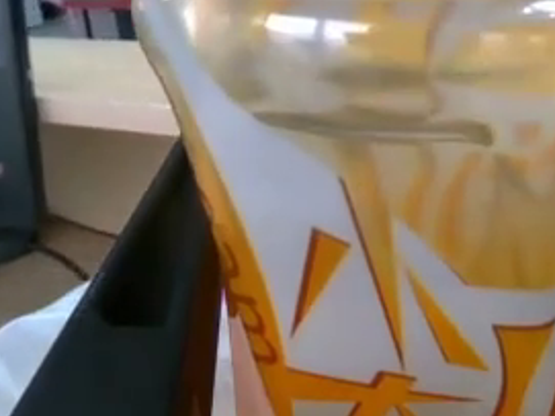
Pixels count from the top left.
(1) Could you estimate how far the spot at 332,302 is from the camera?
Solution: 83 millimetres.
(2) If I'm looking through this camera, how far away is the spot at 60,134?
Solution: I'd estimate 538 millimetres.
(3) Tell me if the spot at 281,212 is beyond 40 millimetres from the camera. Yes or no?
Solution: Yes.
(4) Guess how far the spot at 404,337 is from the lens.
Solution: Somewhere near 83 millimetres.
